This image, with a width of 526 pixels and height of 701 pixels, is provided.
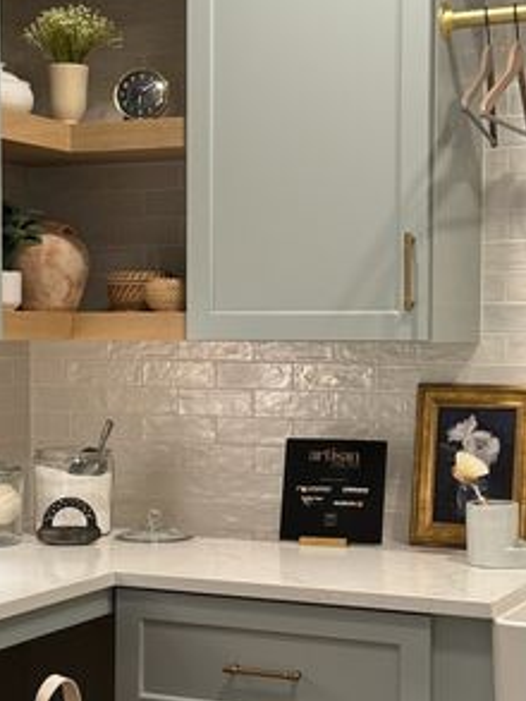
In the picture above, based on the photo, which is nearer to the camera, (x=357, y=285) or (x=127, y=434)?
(x=357, y=285)

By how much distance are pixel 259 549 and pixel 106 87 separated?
1.15 metres

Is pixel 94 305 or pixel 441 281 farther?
pixel 94 305

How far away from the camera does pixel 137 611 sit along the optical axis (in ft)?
9.72

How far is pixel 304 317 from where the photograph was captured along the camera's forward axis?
3.14 m

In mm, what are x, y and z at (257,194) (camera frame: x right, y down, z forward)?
(-12, -314, 3184)

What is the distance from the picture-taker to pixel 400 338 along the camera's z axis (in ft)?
10.0

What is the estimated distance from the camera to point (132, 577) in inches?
116

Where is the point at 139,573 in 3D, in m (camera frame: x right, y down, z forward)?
(-0.23, 0.42, 2.95)

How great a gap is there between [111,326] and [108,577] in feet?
2.11

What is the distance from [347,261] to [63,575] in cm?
82

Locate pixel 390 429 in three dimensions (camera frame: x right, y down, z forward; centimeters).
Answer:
(28, 17, 341)

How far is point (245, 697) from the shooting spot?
287cm

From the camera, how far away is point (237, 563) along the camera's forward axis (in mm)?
3084

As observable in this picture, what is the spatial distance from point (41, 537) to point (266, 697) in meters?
0.69

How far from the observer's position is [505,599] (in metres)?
2.73

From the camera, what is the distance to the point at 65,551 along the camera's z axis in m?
3.22

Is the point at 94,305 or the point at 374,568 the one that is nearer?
the point at 374,568

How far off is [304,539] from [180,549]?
282mm

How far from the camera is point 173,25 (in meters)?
3.58

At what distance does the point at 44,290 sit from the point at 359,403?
73 cm
